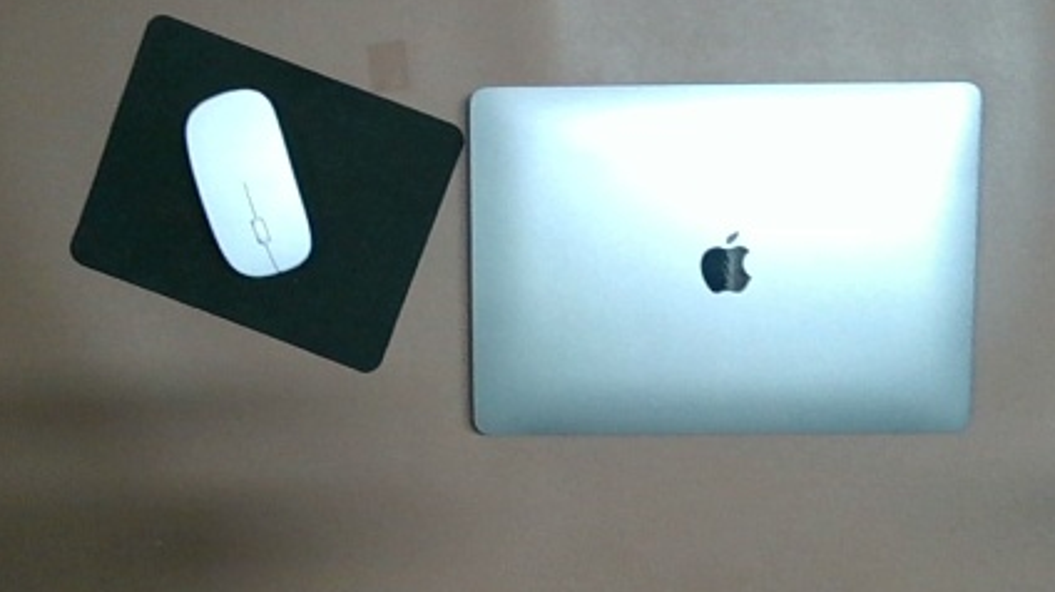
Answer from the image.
Prompt: Which horizontal direction in the image must a gripper holding the silver laptop go to deliver it to the white mouse, right or left?
Response: left

Prompt: Which is nearer the left edge of the frame, the silver laptop or the white mouse?
Response: the white mouse

Prompt: At the same distance, could all of the white mouse be captured in a frame sized to just contain the silver laptop?
Response: yes

Prompt: If each were laid down on its own shelf, which would need the shorter shelf, the silver laptop or the white mouse?
Response: the white mouse

